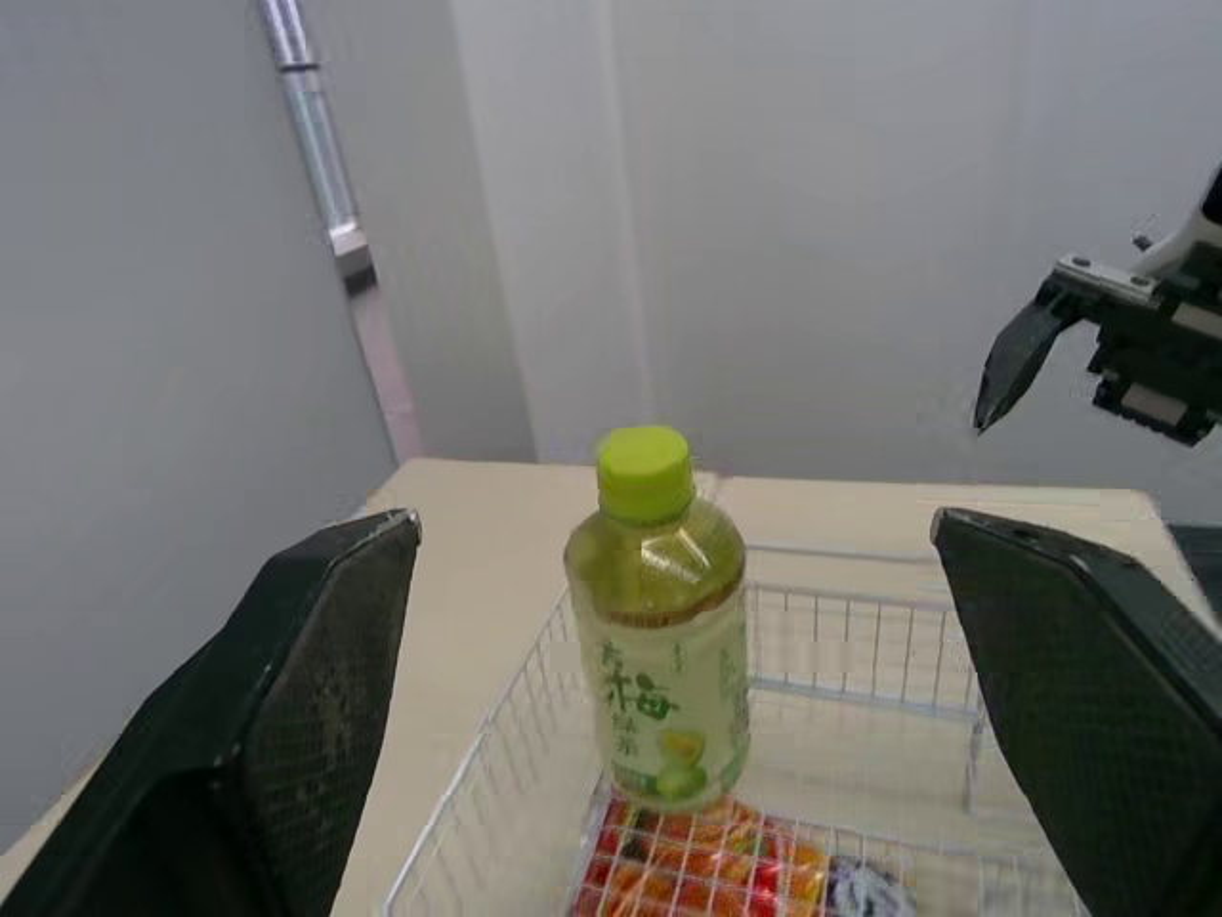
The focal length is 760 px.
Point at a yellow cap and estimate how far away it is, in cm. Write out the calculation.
Pixel: (646, 486)
Endpoints: (646, 426), (646, 522)
Apparent size = 522 - 426 = 96 px
Real size ~ 3.1 cm
Distance from the camera = focal length * real size / apparent size = 760 * 3.1 / 96 = 24.5 cm
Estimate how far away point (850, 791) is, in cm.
43.4
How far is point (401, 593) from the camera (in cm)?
9.3
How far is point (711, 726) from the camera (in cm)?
26.5
